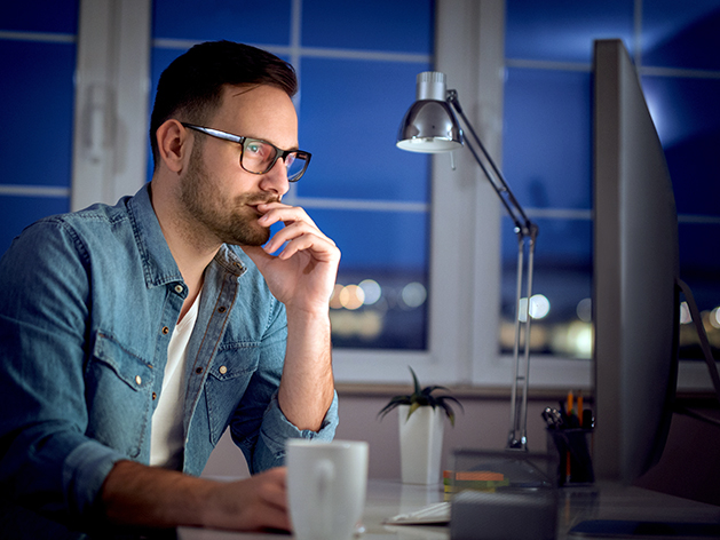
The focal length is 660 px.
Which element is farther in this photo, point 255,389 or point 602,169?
point 255,389

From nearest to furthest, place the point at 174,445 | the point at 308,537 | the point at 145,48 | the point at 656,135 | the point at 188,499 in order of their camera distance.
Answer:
the point at 308,537 < the point at 188,499 < the point at 656,135 < the point at 174,445 < the point at 145,48

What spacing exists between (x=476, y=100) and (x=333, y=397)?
4.50 feet

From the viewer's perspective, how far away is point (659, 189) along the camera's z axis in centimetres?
84

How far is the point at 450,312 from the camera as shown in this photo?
2215 mm

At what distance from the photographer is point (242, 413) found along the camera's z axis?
1.37 metres

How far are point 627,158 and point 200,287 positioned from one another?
883 millimetres

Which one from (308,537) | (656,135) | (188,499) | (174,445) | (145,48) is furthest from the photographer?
(145,48)

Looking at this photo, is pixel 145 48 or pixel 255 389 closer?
pixel 255 389

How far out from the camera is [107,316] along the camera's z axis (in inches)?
40.9

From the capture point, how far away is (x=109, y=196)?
83.9 inches

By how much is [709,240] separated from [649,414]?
181 cm

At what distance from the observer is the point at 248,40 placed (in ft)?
7.40

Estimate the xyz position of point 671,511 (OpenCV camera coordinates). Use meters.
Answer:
(0.49, 0.38, 1.05)

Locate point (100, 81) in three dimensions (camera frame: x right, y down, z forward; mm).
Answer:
(-845, -612, 2152)

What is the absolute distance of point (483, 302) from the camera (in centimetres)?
222

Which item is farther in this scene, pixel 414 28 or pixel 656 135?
pixel 414 28

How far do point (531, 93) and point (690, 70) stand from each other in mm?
590

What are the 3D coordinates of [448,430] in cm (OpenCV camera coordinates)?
(28, 52, 212)

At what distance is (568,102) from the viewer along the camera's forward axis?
7.66 feet

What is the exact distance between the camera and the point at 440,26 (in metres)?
2.28

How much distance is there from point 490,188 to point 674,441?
1.02m

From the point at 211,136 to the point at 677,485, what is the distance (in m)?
1.83
